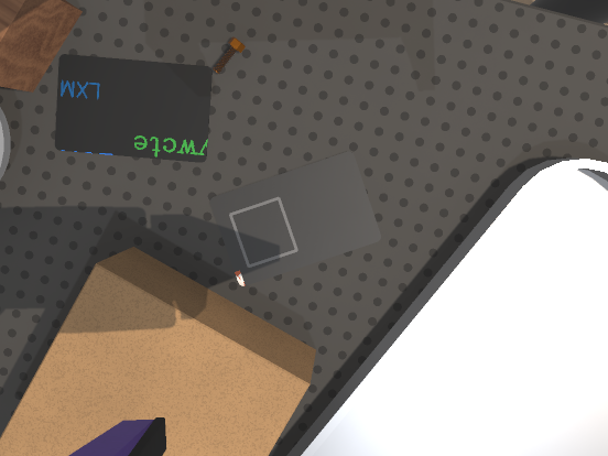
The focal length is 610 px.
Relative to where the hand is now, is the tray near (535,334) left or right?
Right.
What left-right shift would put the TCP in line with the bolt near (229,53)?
Left 7.9 centimeters.
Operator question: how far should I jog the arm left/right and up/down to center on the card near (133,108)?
Left 13.5 centimeters / up 8.0 centimeters.
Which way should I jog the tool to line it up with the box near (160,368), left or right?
Left.
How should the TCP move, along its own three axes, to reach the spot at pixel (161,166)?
Left 12.0 centimeters / up 4.8 centimeters / forward 22.0 centimeters.
